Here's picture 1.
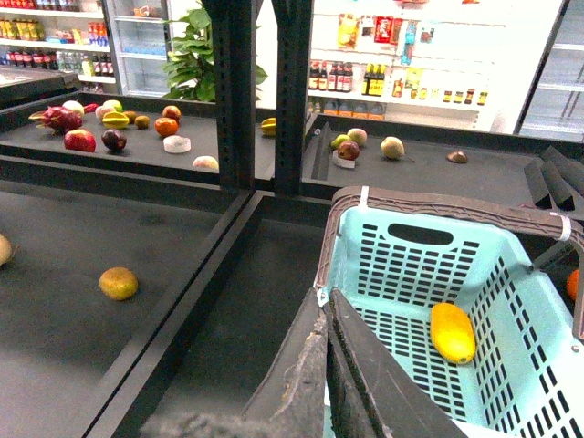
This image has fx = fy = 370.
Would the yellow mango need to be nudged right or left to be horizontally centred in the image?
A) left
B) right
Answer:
A)
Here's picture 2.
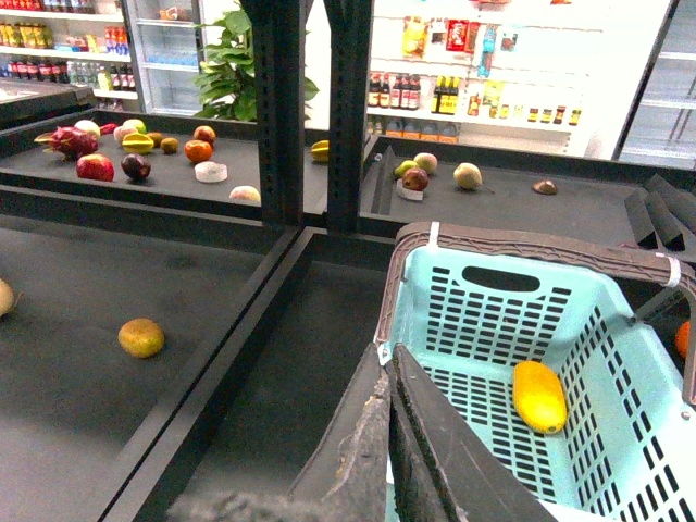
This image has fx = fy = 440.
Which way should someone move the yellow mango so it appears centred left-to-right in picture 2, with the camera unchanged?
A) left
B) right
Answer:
A)
